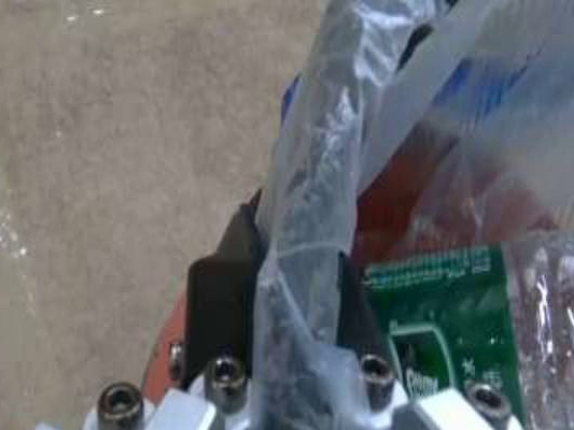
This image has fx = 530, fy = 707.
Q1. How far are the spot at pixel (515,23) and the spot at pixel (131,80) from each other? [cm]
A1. Around 45.9 centimeters.

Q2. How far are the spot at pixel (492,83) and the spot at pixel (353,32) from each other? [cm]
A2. Around 8.6 centimeters.

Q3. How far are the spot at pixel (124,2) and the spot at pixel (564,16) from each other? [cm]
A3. Around 52.9 centimeters.

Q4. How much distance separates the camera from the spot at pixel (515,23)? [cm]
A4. Around 16.8 centimeters.

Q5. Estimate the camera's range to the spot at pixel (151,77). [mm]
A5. Around 567 millimeters.

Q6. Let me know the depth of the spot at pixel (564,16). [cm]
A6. Around 16.9 centimeters.

